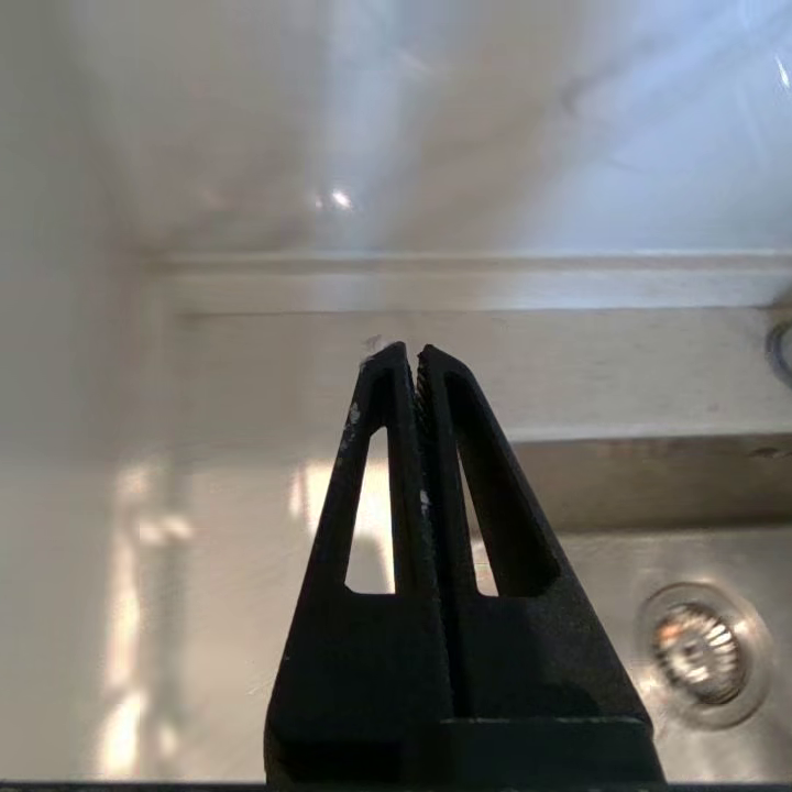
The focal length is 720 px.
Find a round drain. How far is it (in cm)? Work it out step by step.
Pixel: (705, 645)
Endpoints: (705, 585), (705, 726)
Span in the image = 726 − 585 = 141 px
Real span ≈ 11.9 cm
Distance = focal length × real span / span in the image = 720 × 11.9 / 141 = 60.8 cm
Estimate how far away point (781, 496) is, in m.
0.60
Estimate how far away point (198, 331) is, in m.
0.48
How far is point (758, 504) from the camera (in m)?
0.62
